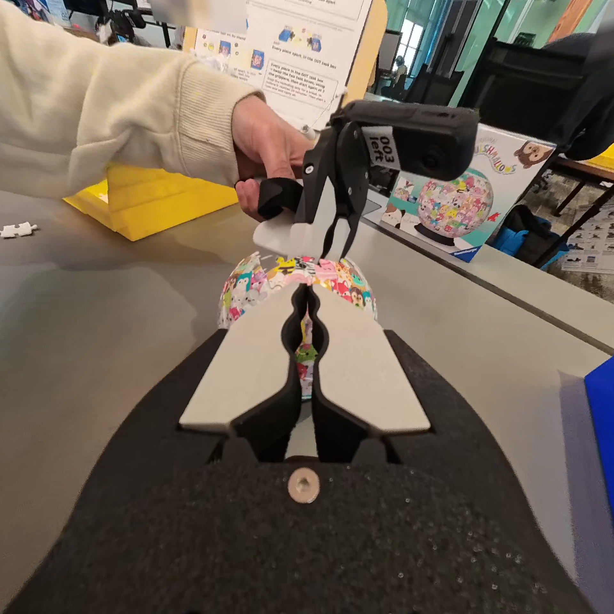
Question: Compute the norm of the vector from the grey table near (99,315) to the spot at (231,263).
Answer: 16.1 centimetres

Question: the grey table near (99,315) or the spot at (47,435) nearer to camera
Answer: The spot at (47,435)

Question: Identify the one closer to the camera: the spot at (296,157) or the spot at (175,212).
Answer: The spot at (296,157)

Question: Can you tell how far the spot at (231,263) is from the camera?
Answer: 36.4 centimetres

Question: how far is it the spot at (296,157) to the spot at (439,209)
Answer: 35.5 centimetres

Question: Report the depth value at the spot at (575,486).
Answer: 22.7 centimetres

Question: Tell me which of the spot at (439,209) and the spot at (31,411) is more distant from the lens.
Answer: The spot at (439,209)

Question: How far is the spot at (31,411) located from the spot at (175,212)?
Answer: 29.3 centimetres

